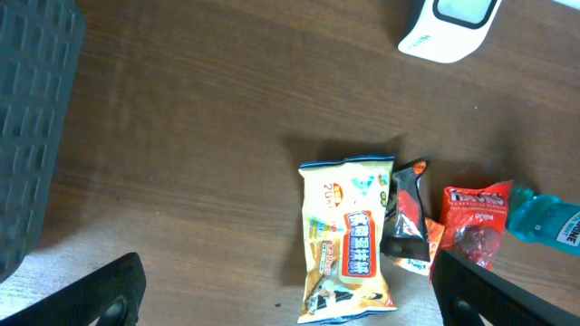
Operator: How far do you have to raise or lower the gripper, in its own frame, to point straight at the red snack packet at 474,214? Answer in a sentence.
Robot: The TCP, moving up or down in gripper coordinates to center on the red snack packet at 474,214, needs to go 163 mm down.
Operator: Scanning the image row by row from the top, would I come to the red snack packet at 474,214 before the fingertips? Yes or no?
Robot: Yes.
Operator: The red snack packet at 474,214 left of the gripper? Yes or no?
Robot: No.
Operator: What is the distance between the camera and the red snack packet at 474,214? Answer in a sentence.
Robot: The estimated depth of the red snack packet at 474,214 from the camera is 395 mm.
